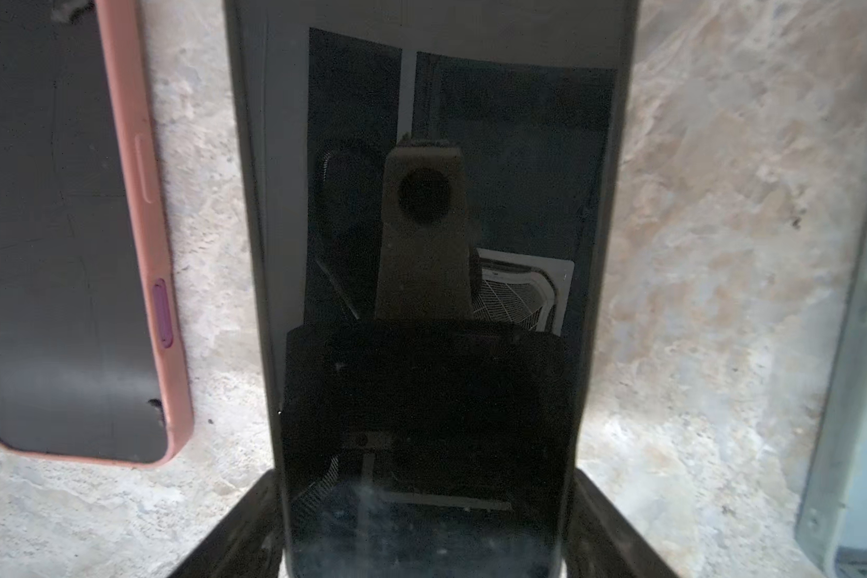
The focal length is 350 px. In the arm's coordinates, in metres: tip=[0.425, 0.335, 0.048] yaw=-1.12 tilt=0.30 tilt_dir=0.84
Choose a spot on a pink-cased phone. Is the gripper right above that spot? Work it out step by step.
Pink-cased phone: at (53, 226)
Spot straight below the gripper: (418, 433)
Gap right in the image: about -0.107 m
Gap up in the image: about 0.066 m
Image right, in the arm's axes = (cos(yaw), sin(yaw)) = (cos(-1.12), sin(-1.12)) = (0.436, -0.900)
Image up, in the arm's axes = (-sin(yaw), cos(yaw)) = (0.900, 0.436)
Move = gap right * image right + gap up * image up = -0.107 * (0.436, -0.900) + 0.066 * (0.900, 0.436) = (0.013, 0.125) m
New position = tip + move = (0.425, 0.335) + (0.013, 0.125) = (0.438, 0.460) m
Distance to move = sqrt(0.013^2 + 0.125^2) = 0.126 m
Lined up (within 0.02 m)? 0.126 >= 0.02, so no
